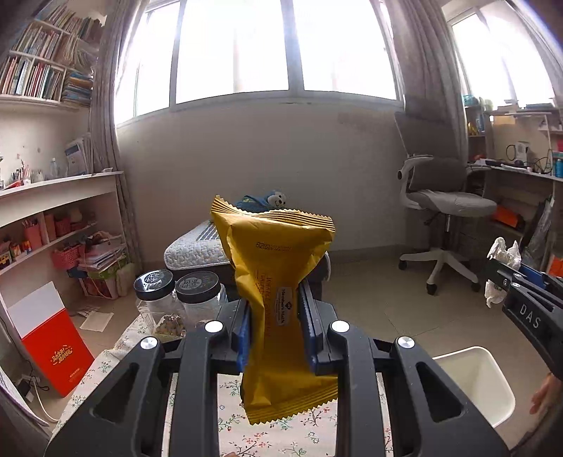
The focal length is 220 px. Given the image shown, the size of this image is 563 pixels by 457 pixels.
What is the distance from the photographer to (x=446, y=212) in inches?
29.91

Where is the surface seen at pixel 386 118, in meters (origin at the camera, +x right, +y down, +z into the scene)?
(0.701, -0.736, 1.125)

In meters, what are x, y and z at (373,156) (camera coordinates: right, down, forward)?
(0.599, -0.475, 1.194)

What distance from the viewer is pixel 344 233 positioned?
1330mm

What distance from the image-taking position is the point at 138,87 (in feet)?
3.369

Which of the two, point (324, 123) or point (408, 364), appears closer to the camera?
point (408, 364)

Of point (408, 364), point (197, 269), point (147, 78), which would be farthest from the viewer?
point (147, 78)

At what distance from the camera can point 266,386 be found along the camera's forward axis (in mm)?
91

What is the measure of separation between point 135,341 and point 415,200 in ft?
4.366

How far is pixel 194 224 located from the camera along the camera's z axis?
4.170ft

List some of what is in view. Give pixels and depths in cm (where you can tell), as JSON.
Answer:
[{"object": "yellow snack wrapper", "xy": [278, 267], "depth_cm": 10.6}, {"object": "floral tablecloth", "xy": [282, 436]}]

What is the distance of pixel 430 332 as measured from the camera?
0.651 metres

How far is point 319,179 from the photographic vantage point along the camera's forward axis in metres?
1.230

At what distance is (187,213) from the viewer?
4.100ft

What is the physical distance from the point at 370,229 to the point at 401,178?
1.296ft

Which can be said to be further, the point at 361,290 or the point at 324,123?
the point at 324,123

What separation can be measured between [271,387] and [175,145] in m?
1.350

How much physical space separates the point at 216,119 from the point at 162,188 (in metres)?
0.535
